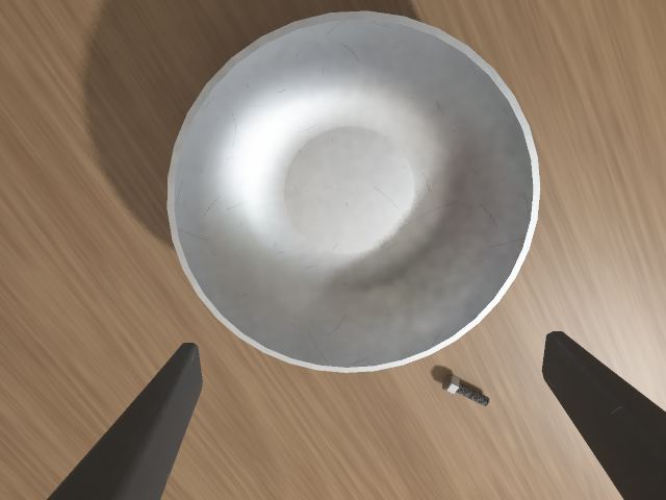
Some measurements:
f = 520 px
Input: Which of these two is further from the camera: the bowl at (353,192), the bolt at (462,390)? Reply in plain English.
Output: The bolt is further away.
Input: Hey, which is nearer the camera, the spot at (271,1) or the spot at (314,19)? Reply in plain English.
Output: The spot at (314,19).
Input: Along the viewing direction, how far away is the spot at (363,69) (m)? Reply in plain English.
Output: 0.232 meters or so.
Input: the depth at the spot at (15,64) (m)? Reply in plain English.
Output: The depth is 0.239 meters.
